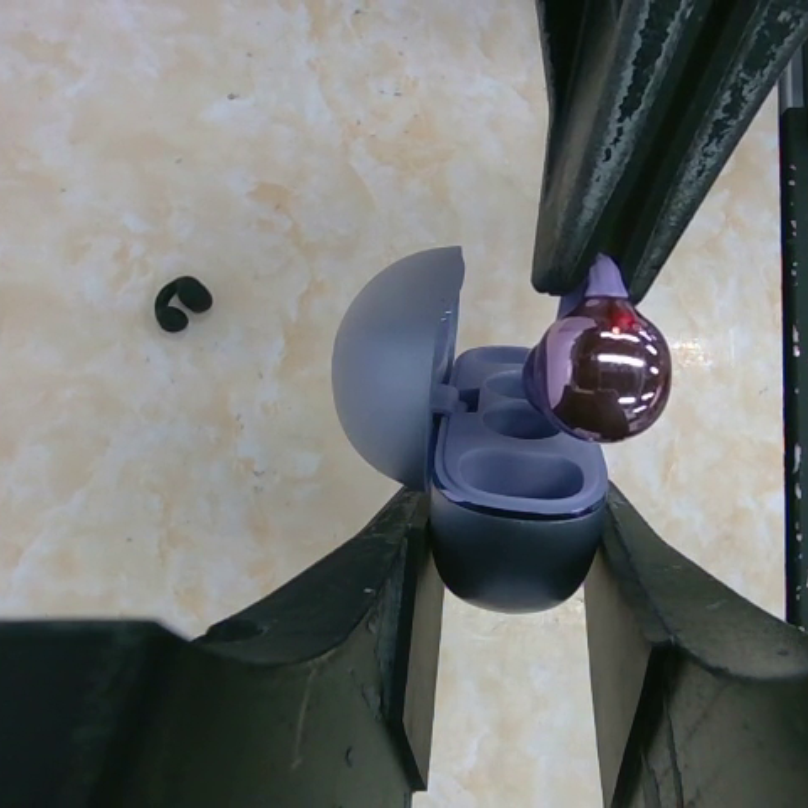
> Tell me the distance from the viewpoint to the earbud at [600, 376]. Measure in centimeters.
Somewhere near 9.1 centimeters.
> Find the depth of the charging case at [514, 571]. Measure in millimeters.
About 106 millimeters from the camera.
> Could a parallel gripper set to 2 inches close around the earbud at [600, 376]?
Yes.
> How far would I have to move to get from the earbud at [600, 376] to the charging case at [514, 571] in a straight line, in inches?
Best guess: 1.3 inches.
